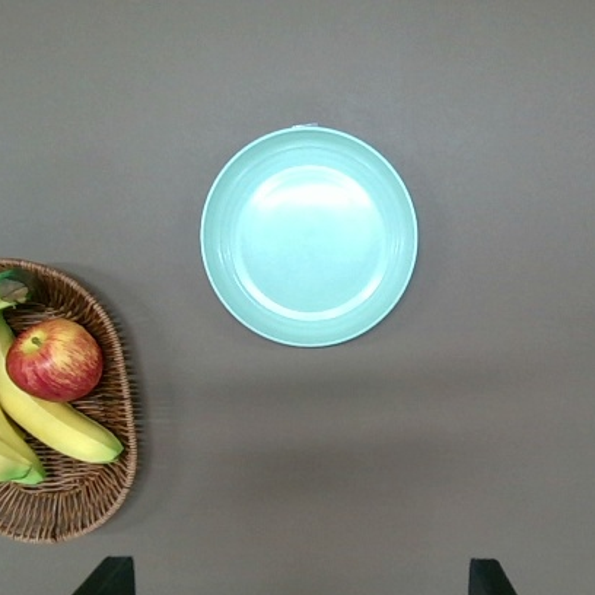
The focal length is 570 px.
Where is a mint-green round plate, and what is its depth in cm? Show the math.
Pixel: (311, 235)
Endpoints: (309, 126), (309, 346)
Span in pixels = 346 − 126 = 220 px
Real span ≈ 19.9 cm
Distance from the camera = focal length × real span / span in pixels = 570 × 19.9 / 220 = 51.6 cm
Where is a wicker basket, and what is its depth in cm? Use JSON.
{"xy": [59, 511], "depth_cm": 57.1}
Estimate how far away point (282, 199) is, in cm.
52.5
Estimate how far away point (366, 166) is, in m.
0.52
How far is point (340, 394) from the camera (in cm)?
56.3
